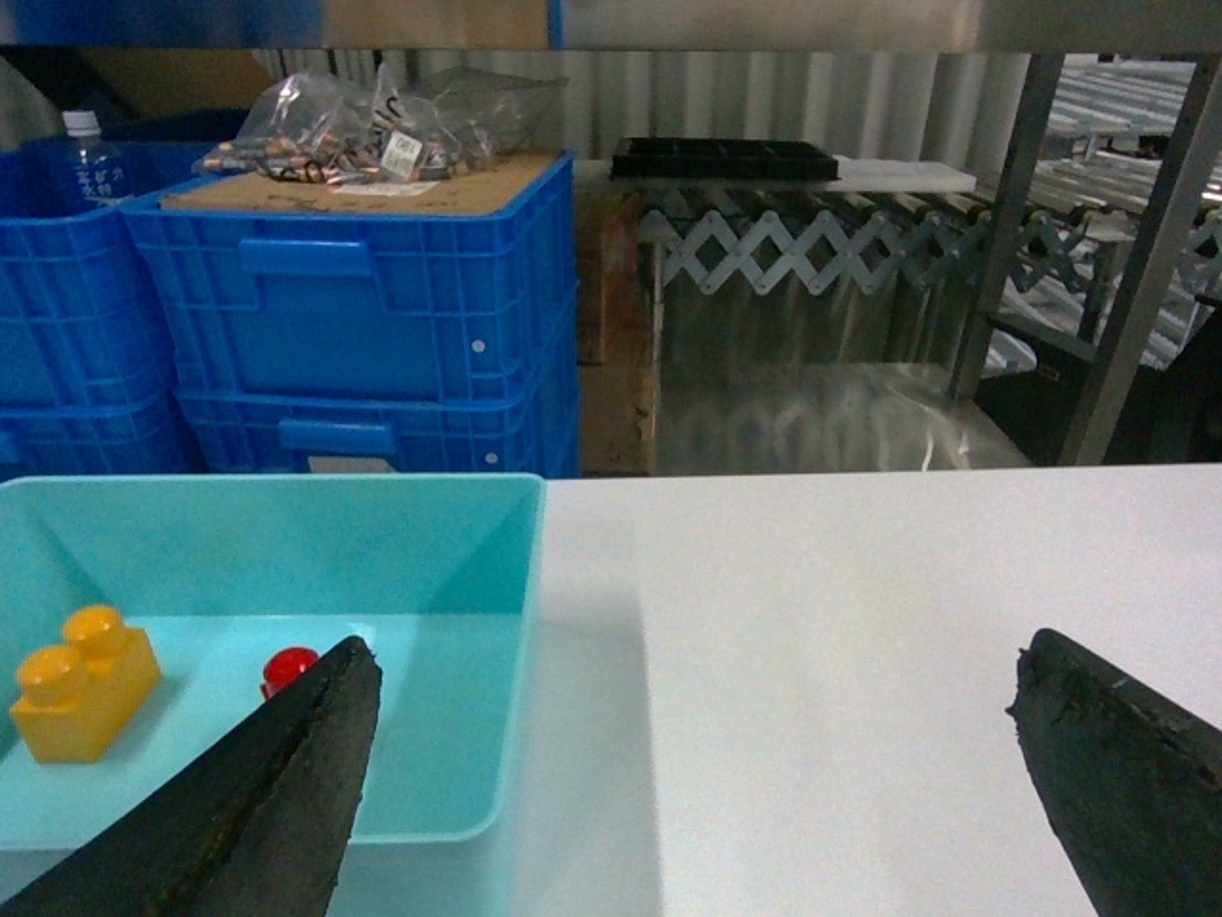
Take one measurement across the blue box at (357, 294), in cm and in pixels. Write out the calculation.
Real span ≈ 40.9 cm
Edge pixels: (166, 314), (572, 273)
Span in the image = √((572 − 166)² + (314 − 273)²) = 408 px
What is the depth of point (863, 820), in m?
0.383
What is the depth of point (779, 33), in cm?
85.6
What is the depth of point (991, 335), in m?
1.389
